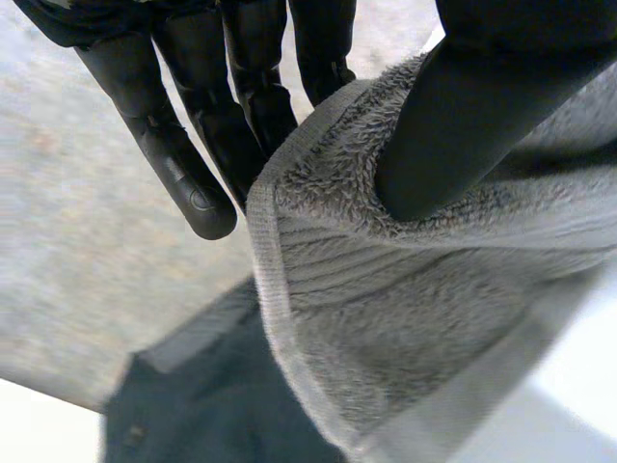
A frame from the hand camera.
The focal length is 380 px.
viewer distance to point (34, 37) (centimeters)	50.2
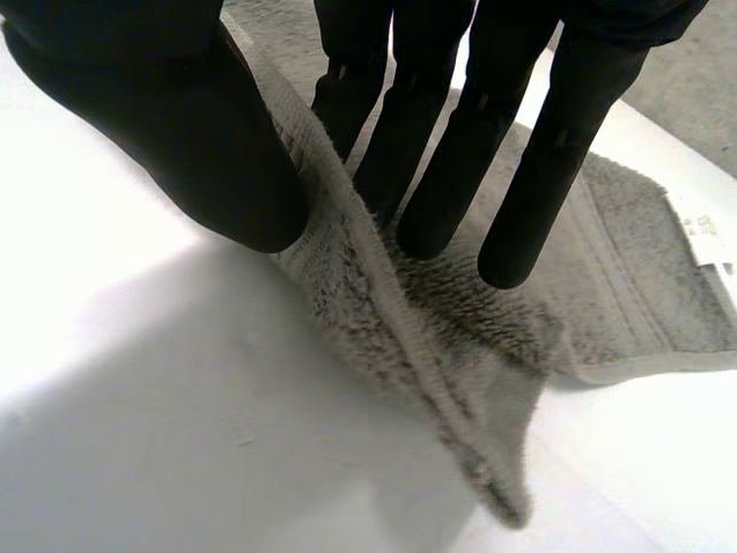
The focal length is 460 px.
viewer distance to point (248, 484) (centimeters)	21.2
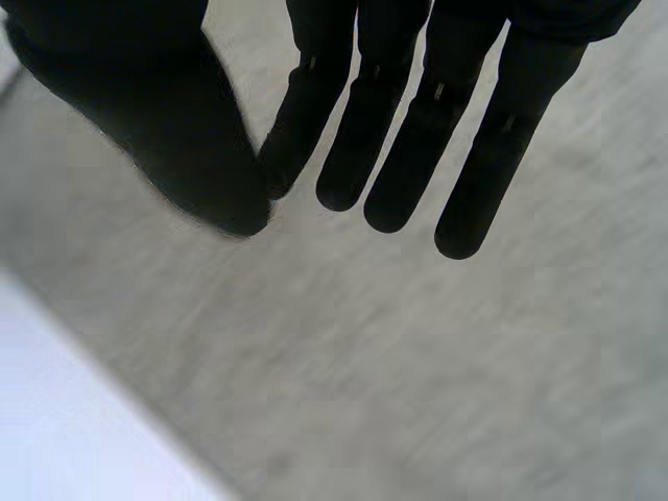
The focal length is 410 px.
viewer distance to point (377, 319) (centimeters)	49.7
